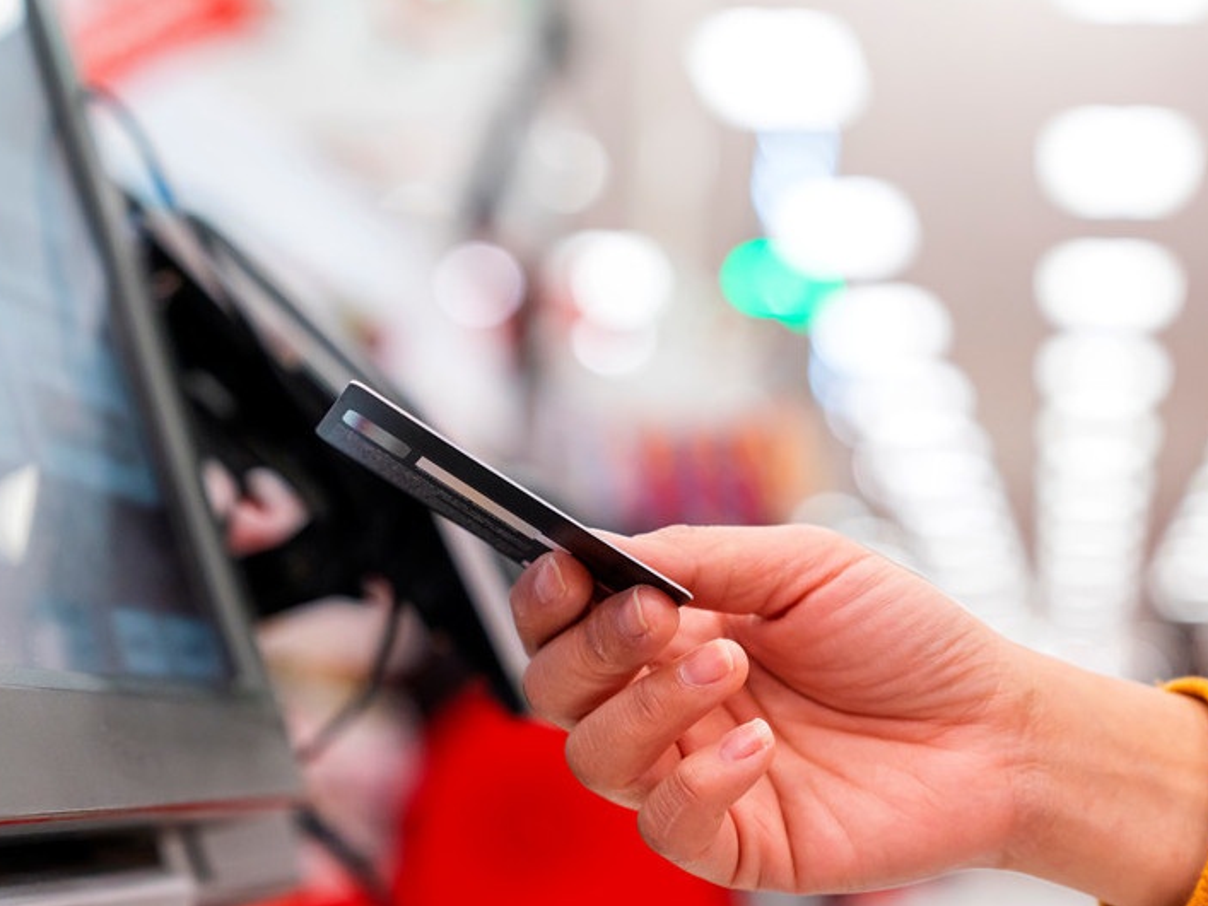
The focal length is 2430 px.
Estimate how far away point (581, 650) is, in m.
0.520
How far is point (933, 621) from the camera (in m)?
0.577
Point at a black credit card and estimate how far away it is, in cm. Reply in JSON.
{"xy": [474, 491], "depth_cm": 46.2}
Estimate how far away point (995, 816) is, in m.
0.590
